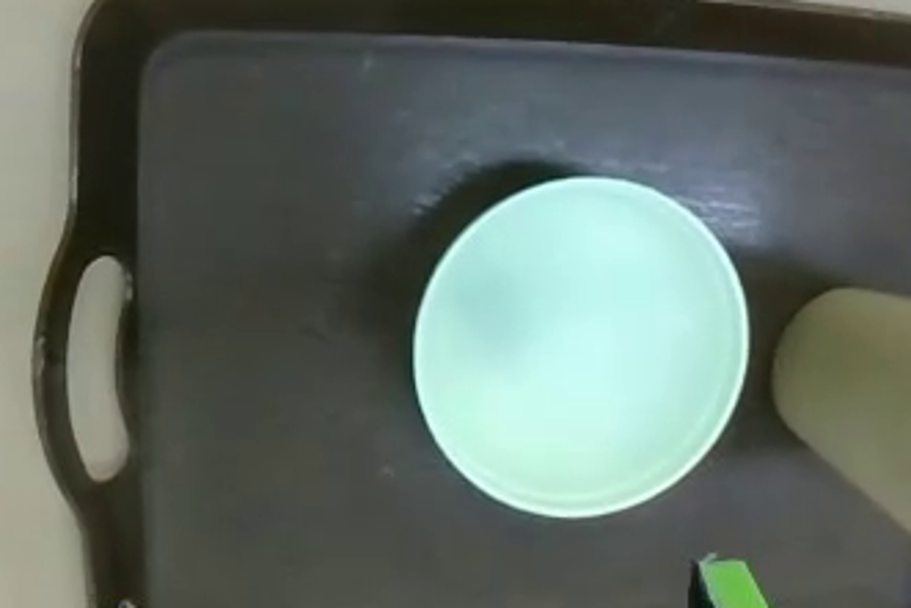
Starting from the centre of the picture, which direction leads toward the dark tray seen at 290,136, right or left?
left
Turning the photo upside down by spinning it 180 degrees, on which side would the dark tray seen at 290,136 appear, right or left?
right
